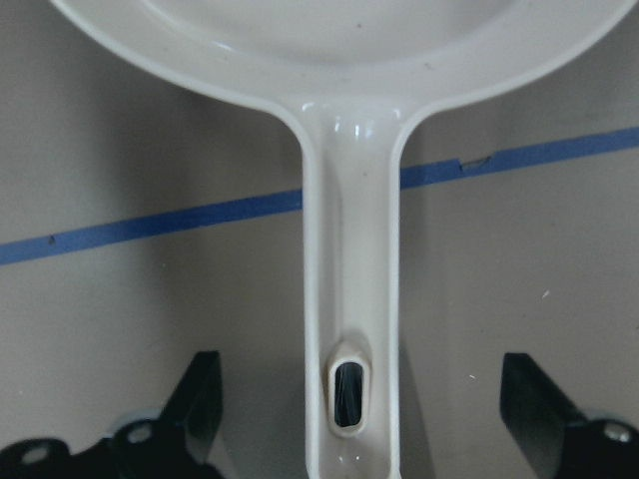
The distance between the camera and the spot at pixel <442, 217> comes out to 22.4 cm.
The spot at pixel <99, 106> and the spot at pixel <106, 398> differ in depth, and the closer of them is the spot at pixel <99, 106>.
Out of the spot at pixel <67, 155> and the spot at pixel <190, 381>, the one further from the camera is the spot at pixel <67, 155>.
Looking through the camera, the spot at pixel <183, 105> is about 19.8 cm away.
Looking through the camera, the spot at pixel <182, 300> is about 22.6 cm away.
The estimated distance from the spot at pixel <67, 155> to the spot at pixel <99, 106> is 2.6 cm.
